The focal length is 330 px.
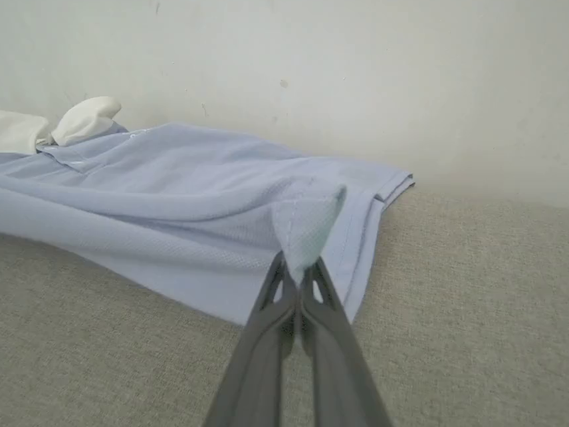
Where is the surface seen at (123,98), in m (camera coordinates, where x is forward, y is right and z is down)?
(0.499, -0.240, -0.172)

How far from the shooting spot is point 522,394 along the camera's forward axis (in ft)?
0.57

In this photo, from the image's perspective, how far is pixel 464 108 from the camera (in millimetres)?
345

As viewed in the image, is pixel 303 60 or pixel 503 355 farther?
pixel 303 60

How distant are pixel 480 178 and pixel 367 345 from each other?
30.0 cm

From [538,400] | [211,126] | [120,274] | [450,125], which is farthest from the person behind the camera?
[211,126]

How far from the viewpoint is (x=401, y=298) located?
22.6 cm

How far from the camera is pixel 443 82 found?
0.33 meters

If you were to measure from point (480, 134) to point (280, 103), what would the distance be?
23.9cm

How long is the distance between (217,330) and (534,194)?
15.79 inches

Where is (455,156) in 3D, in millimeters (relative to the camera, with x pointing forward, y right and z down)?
(386, 206, -69)

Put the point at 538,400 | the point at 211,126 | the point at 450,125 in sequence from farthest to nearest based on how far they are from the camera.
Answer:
the point at 211,126 > the point at 450,125 > the point at 538,400

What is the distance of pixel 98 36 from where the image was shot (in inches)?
17.27

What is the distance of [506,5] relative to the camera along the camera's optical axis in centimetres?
26.9

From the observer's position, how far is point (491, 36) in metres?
0.29

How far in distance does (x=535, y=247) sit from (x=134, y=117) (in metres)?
0.54

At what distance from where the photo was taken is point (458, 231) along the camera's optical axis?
0.927 ft

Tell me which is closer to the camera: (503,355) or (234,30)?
(503,355)

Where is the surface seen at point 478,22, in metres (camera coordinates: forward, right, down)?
(0.285, 0.175, -0.173)

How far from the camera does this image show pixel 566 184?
14.22 inches

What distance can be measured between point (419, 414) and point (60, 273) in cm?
26.2

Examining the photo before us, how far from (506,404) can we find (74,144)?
443 millimetres

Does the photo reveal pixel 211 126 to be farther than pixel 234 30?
Yes
